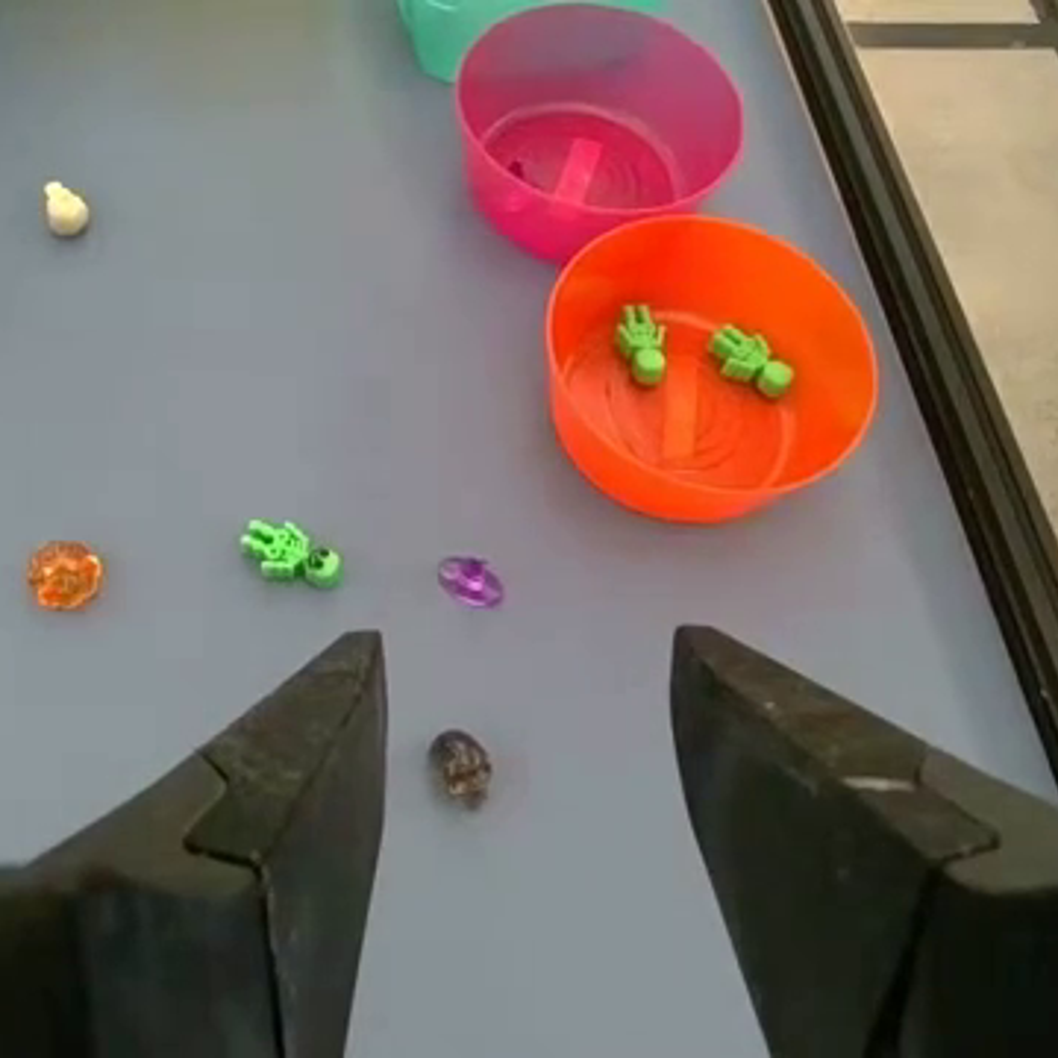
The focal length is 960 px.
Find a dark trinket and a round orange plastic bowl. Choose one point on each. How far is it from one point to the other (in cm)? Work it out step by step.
Dark trinket: at (459, 759), depth ~ 29.6 cm
Round orange plastic bowl: at (695, 451), depth ~ 36.4 cm
Difference across the image ~ 13.6 cm
Depth difference = 36.4 - 29.6 = 6.8 cm
Total distance = sqrt(difference across the image**2 + depth difference**2) = sqrt(13.6**2 + 6.8**2) = 15.2 cm
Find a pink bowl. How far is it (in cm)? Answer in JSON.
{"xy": [598, 98], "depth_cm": 43.0}
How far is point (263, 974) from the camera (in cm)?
6.0
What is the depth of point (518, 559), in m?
0.341
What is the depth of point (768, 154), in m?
0.441
